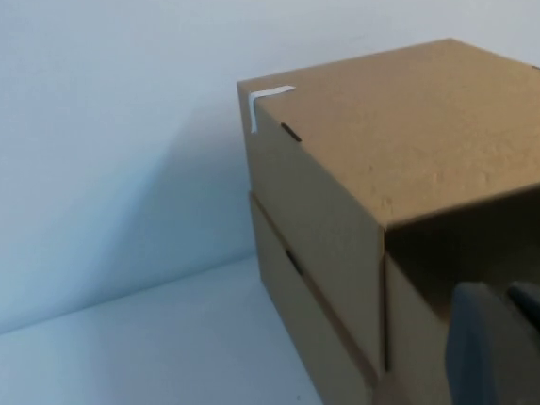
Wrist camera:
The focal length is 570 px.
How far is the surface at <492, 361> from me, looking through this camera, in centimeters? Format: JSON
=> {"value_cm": 8.7}
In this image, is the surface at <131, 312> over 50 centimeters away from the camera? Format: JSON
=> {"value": true}
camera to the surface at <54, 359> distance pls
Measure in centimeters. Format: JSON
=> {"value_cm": 72.5}
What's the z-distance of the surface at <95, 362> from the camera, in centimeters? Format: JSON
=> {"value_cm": 70.9}
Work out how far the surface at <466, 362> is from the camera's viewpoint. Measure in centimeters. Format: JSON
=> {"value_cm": 10.3}
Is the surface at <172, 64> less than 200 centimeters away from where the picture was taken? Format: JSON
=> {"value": true}
